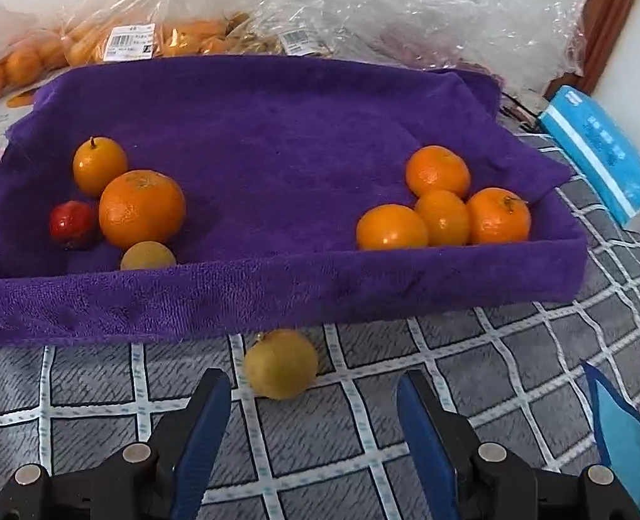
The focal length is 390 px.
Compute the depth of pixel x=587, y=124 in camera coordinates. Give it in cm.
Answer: Around 30.0 centimeters.
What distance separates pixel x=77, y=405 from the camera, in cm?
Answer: Around 12.0 centimeters.
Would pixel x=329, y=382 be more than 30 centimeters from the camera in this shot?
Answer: No.
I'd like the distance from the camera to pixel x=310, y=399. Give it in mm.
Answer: Around 146 millimeters.
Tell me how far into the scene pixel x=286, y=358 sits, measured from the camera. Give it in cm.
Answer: Around 13.5 centimeters.
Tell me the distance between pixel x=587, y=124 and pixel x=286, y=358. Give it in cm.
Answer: Around 36.6 centimeters.
